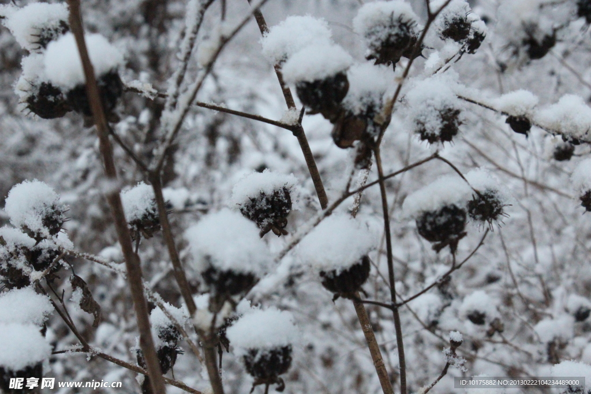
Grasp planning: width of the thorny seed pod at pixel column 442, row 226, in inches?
0.9 inches
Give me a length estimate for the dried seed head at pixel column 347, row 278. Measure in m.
0.023 metres
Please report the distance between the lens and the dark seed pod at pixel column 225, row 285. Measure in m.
0.241 metres
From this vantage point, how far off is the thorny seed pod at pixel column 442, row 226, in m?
0.265 metres
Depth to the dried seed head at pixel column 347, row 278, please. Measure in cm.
26.3 centimetres
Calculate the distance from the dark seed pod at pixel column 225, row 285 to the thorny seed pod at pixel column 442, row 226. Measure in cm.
10.3 centimetres
